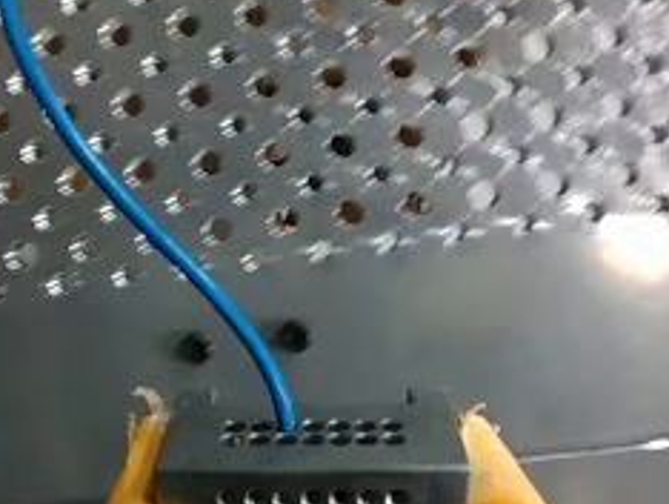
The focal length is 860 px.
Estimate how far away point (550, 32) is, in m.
0.247
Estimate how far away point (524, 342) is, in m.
0.259
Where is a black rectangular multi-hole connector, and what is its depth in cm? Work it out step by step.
Pixel: (358, 473)
Edge pixels: (158, 463), (467, 463)
Size in pixels = 467 − 158 = 309 px
Real size ≈ 4.1 cm
Distance from the camera = focal length × real size / size in pixels = 860 × 4.1 / 309 = 11.4 cm
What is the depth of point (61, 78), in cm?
25.3
